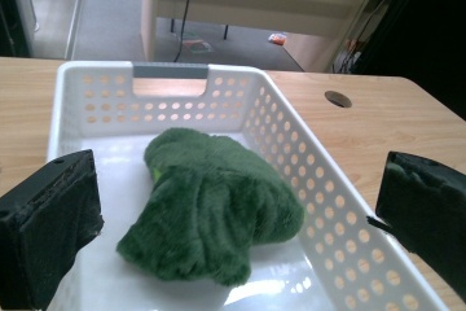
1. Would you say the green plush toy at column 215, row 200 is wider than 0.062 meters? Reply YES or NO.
YES.
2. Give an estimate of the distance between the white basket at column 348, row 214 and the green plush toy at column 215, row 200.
0.102 meters.
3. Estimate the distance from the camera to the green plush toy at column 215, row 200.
0.200 meters.
